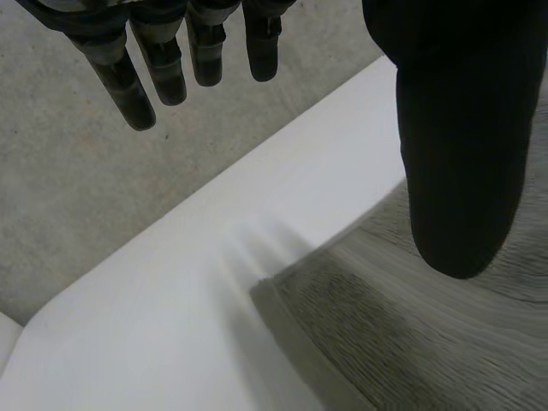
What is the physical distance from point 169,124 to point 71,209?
0.651 feet

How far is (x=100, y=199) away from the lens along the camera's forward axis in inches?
20.52

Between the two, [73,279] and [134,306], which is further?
[73,279]

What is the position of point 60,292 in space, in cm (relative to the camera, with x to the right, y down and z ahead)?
(-34.5, 13.5, 53.6)

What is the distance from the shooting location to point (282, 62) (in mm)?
570

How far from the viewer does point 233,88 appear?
0.550 metres

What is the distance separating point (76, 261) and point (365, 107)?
516 millimetres

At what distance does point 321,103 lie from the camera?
0.603 metres

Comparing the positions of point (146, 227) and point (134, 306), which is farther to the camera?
point (146, 227)

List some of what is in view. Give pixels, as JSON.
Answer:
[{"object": "towel", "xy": [367, 324]}]

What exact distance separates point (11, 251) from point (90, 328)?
204mm

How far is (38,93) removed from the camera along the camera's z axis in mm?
452

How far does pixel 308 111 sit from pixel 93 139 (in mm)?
352

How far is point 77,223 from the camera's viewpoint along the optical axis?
1.703ft

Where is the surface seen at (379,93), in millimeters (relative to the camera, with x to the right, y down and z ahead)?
(164, -180, 525)

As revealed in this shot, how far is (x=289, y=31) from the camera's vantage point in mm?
559

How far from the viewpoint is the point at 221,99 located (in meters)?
0.548
